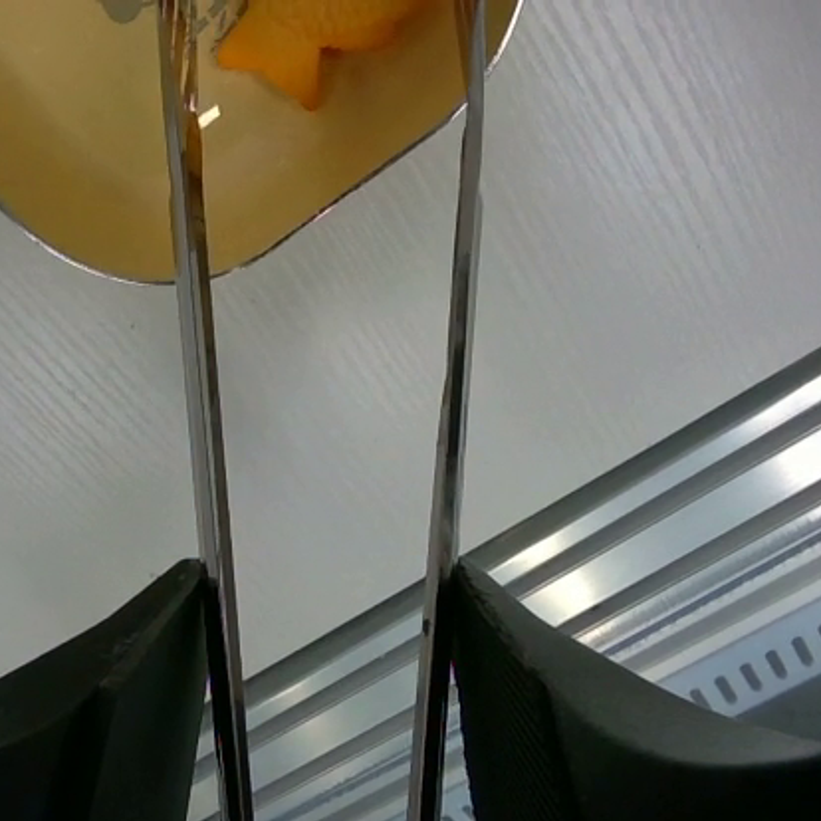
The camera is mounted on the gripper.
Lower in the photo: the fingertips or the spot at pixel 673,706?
The spot at pixel 673,706
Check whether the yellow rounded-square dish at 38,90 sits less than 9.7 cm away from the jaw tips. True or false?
False
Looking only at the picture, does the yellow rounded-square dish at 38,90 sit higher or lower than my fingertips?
Higher
